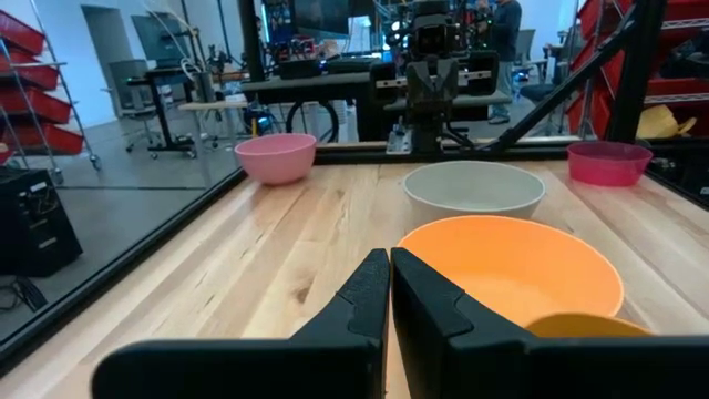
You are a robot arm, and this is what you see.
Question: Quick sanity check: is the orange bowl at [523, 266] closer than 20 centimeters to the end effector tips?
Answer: no

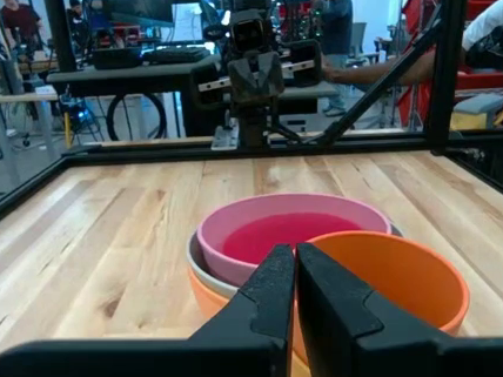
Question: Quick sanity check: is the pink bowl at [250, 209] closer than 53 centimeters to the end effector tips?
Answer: yes

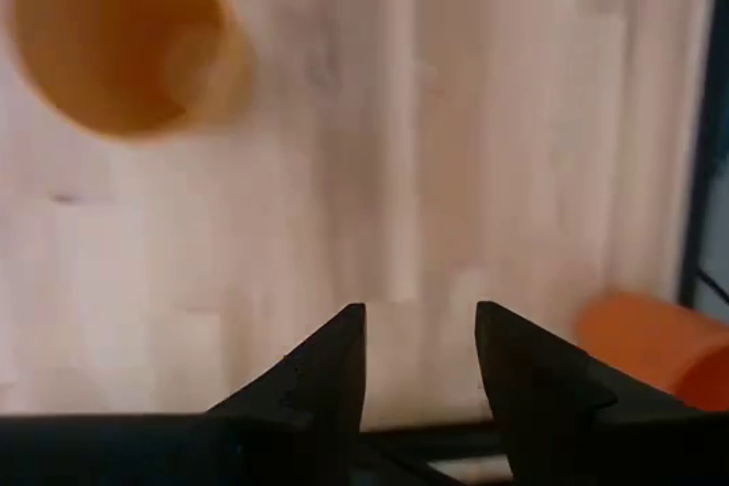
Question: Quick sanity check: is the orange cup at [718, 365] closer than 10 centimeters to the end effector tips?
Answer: no

